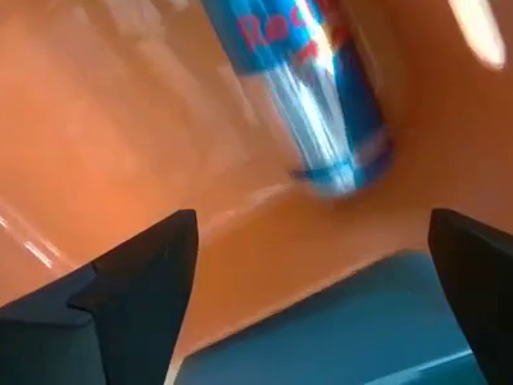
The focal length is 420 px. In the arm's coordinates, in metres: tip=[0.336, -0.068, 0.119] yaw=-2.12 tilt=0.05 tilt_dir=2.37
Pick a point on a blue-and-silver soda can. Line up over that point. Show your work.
Blue-and-silver soda can: at (291, 66)
Going straight down, the gripper lands at: (307, 127)
Gap right in the picture ≈ -0.007 m
Gap up in the picture ≈ 0.027 m
Picture right, in the arm's axes = (cos(yaw), sin(yaw)) = (cos(-2.12), sin(-2.12)) = (-0.522, -0.853)
Picture up, in the arm's axes = (-sin(yaw), cos(yaw)) = (0.853, -0.522)
Move = gap right · picture right + gap up · picture up = -0.007 · (-0.522, -0.853) + 0.027 · (0.853, -0.522) = (0.027, -0.008) m
Target = tip + move = (0.336, -0.068) + (0.027, -0.008) = (0.363, -0.076) m
Length of the move = √(0.027² + (-0.008)²) = 0.028 m
Already lined up (within 0.02 m)? 0.028 ≥ 0.02, so no
